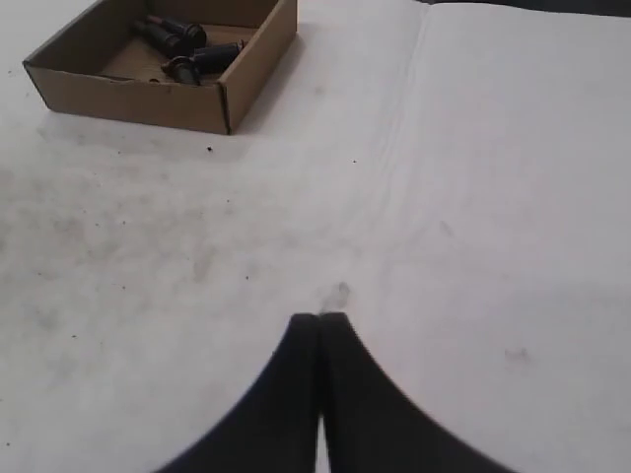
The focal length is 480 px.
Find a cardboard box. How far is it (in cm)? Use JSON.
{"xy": [100, 38], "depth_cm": 40.3}
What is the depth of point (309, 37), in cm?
42.9
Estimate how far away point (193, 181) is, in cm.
30.8
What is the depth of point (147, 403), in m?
0.212
